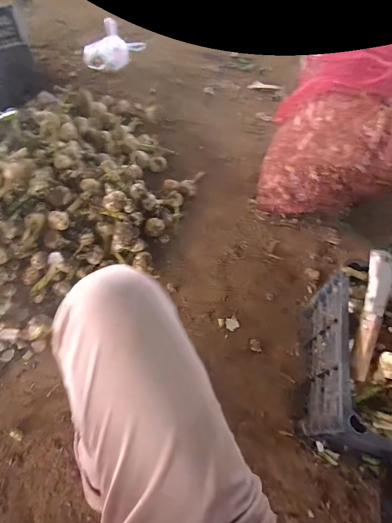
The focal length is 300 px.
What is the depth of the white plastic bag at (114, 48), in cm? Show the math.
Edges: (117, 24), (86, 65)
True size ≈ 22.3 cm
Size in the image = √((117 - 86)² + (65 - 24)²) = 51 px
Depth = focal length · true size / size in the image = 300 · 22.3 / 51 = 131.2 cm
